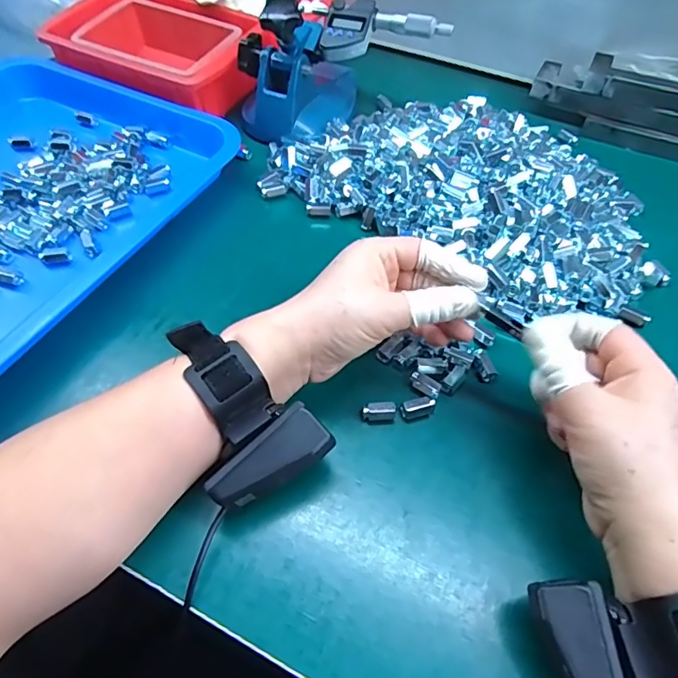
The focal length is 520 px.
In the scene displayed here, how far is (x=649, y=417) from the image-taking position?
243 mm

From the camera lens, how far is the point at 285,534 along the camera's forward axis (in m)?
0.30

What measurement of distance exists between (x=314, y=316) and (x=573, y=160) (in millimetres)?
323

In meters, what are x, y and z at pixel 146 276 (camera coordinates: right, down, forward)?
(-0.152, -0.049, 0.407)

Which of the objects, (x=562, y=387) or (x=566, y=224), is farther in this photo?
(x=566, y=224)

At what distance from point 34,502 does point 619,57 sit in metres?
0.62

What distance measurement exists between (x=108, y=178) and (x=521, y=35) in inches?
18.12

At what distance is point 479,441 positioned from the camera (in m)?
0.34

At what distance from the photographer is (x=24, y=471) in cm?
24.2

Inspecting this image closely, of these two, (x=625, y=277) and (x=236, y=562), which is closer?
(x=236, y=562)

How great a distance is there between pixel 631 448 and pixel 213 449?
0.21m

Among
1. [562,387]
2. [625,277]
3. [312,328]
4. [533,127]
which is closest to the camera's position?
[562,387]

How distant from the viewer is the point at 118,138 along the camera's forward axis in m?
0.49

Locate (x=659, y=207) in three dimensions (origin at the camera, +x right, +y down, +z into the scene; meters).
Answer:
(0.293, -0.120, 0.471)

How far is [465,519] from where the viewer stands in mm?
302

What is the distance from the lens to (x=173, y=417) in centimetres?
26.9

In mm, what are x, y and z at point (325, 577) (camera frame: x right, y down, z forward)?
(-8, 130, 283)

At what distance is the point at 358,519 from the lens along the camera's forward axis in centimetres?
30.2

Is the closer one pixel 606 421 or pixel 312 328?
pixel 606 421

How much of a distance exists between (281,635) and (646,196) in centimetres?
47.3

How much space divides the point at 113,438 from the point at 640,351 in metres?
0.28

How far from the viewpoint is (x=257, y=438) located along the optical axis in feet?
0.93

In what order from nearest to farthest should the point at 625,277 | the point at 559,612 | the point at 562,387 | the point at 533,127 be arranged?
the point at 559,612, the point at 562,387, the point at 625,277, the point at 533,127
